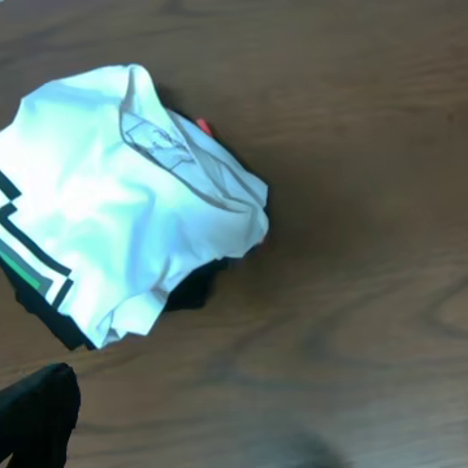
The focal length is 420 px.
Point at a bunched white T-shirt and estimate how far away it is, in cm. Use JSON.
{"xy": [118, 207], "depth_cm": 31.6}
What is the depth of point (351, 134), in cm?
46.8
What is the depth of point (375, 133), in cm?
46.6
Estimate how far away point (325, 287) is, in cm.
41.5
